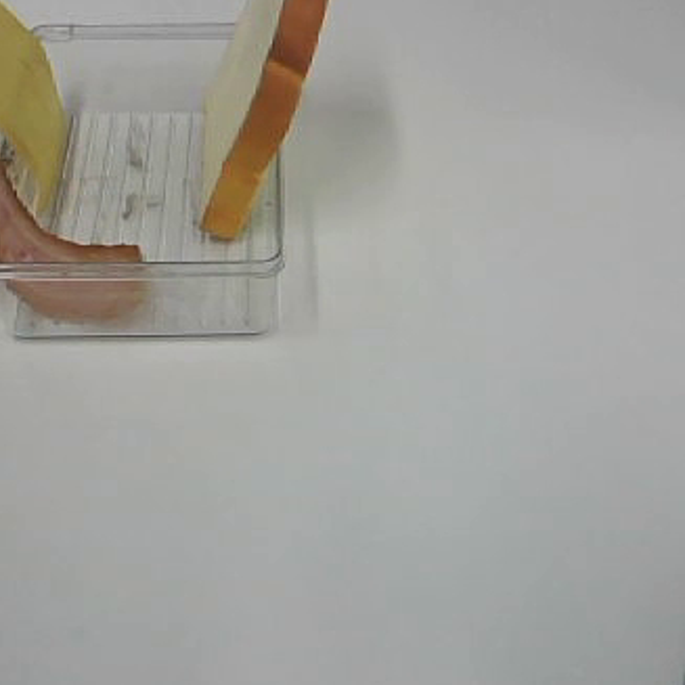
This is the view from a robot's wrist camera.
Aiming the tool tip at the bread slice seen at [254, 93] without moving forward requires 6 mm to the left and 25 mm up.
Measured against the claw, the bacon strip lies left.
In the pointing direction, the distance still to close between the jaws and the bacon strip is 347 mm.
